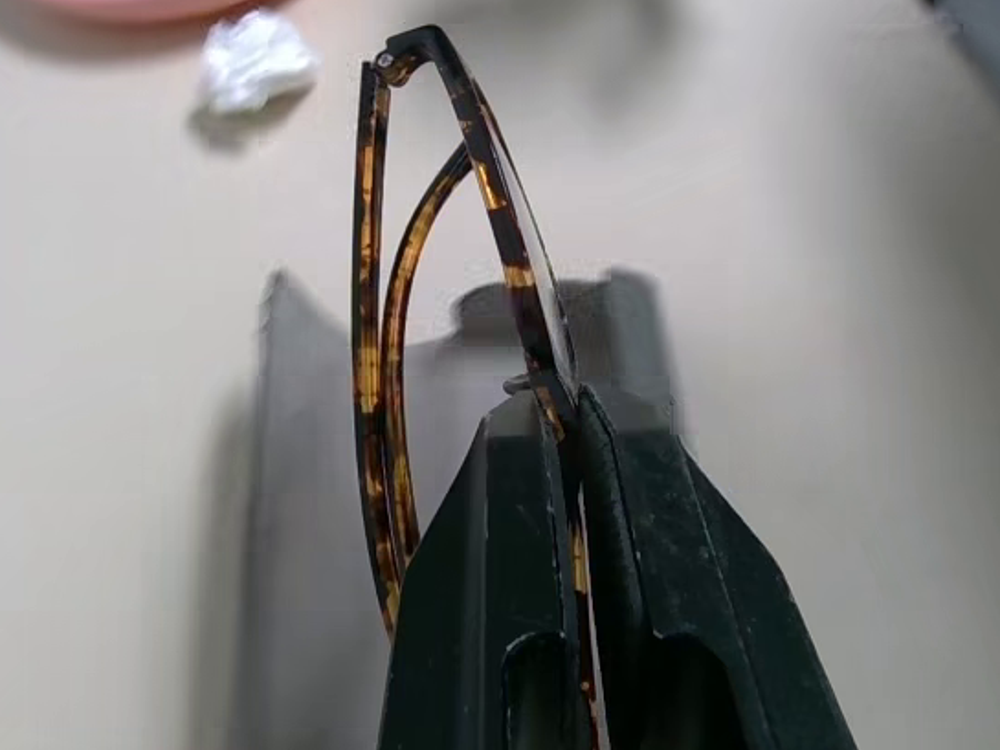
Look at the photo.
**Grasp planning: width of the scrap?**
Around 0.044 m.

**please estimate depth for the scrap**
Around 0.277 m.

